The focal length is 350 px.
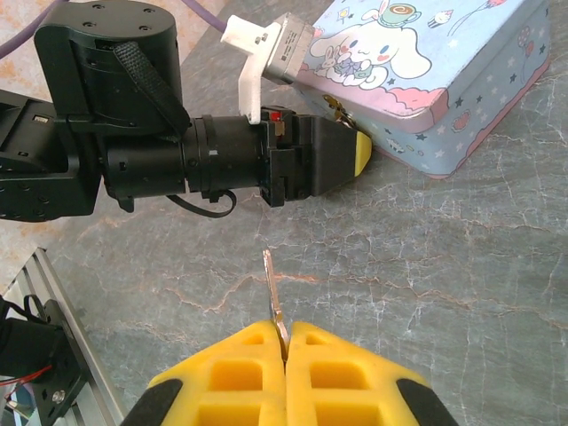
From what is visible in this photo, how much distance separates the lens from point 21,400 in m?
0.426

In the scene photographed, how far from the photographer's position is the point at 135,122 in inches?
7.98

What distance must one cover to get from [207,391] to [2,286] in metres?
0.802

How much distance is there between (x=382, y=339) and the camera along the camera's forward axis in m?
0.226

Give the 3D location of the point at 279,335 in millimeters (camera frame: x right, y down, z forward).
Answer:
(-2, 30, 83)

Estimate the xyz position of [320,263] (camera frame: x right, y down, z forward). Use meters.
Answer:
(0.027, 0.043, 0.283)

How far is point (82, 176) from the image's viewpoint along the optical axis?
0.216 meters

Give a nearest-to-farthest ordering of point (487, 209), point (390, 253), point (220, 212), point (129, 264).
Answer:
point (487, 209)
point (390, 253)
point (220, 212)
point (129, 264)

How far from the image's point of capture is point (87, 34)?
0.168 meters

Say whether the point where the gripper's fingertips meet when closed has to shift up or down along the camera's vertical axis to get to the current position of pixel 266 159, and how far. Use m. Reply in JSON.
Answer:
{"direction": "up", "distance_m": 0.071}

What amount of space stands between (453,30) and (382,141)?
86 millimetres

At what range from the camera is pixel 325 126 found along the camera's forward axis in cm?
24.7

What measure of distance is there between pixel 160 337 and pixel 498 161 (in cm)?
33.8

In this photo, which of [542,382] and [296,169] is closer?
[542,382]

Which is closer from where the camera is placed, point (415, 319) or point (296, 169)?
point (415, 319)

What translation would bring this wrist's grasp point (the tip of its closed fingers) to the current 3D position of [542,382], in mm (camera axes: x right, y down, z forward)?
(127, 51, 79)

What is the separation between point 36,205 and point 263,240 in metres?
0.181

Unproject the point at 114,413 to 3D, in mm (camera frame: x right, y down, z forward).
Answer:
(-169, 198, 335)

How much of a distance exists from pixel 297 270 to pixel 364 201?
0.080m

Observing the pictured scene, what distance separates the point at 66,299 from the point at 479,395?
0.532 meters

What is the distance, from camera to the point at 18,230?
2.125ft

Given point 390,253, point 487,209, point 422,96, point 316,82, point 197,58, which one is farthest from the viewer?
point 197,58

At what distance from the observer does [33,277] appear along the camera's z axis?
0.615 metres

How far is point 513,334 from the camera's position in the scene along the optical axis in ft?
0.617

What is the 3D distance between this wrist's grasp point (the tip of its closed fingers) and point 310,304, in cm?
18.1

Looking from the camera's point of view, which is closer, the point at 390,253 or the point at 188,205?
the point at 390,253

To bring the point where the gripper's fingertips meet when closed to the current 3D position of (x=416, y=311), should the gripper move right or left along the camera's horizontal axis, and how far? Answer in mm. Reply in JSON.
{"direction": "right", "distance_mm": 83}
